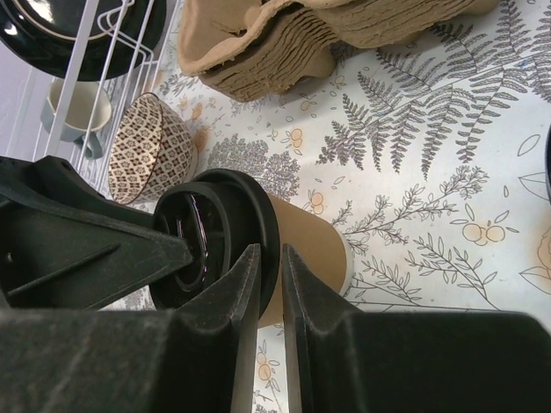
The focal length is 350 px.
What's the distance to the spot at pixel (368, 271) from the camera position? Around 21.4 centimeters
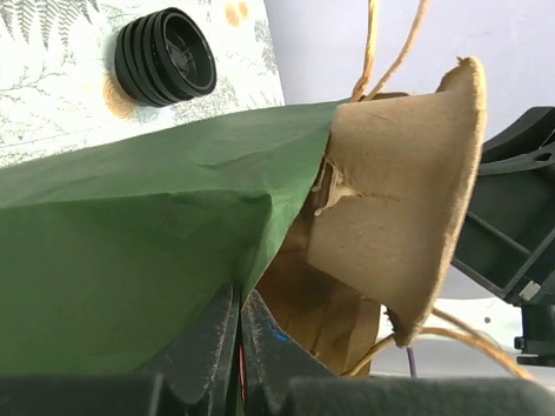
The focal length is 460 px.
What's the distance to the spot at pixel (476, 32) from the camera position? Around 68.3 centimeters
